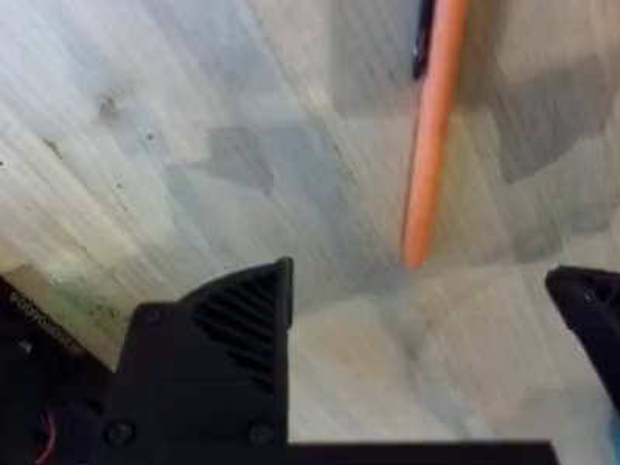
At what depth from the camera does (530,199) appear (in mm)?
235

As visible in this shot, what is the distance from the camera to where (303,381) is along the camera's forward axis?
28.9 cm

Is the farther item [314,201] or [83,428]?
[83,428]

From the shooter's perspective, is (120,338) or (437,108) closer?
(437,108)

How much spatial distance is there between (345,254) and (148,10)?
4.79 inches

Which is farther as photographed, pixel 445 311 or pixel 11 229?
pixel 445 311

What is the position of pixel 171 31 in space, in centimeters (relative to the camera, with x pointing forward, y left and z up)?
(18.5, 4.5, 6.5)

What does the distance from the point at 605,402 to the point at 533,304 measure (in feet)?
0.322

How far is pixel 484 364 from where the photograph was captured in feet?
0.959

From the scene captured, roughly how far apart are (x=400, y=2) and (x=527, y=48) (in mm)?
49

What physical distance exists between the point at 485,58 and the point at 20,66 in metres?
0.157

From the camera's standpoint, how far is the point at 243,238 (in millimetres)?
234

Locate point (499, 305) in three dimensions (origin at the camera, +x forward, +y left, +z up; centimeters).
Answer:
(26.9, -8.9, -3.5)

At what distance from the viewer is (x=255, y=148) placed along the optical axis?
0.693 feet

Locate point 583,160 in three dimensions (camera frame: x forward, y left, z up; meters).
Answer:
(0.227, -0.108, 0.028)

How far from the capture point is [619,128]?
0.220m

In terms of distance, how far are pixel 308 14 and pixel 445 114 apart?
2.33 inches

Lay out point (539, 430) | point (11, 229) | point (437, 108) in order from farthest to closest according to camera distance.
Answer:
1. point (539, 430)
2. point (11, 229)
3. point (437, 108)

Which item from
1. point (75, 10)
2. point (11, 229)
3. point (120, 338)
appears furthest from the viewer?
point (120, 338)

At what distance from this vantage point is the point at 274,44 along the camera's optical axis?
0.190 meters

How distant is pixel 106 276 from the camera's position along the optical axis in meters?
0.239

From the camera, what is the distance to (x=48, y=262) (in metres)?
0.233

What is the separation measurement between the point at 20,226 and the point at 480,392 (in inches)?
9.45
